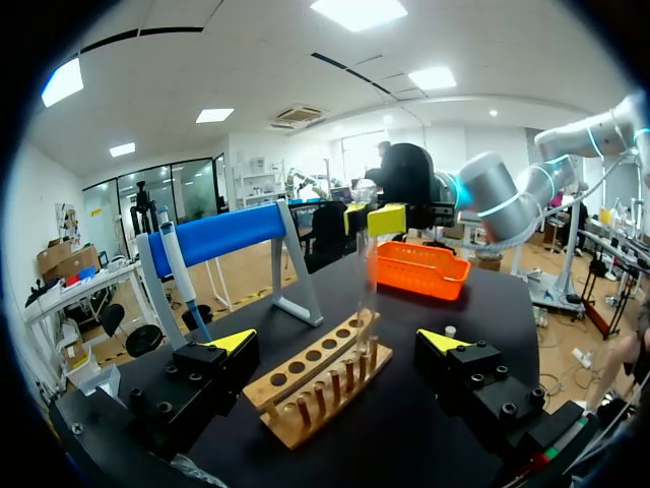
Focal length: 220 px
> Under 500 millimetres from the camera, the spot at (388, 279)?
no
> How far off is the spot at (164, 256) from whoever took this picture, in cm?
Roughly 24.9 centimetres from the viewpoint.
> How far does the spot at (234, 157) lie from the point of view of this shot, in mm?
The depth is 4048 millimetres.
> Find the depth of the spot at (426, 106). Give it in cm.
Somewhere near 306.2 centimetres.
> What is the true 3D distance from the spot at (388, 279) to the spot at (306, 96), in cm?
Best guess: 348.0 centimetres.
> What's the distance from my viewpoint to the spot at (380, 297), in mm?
555 millimetres from the camera.
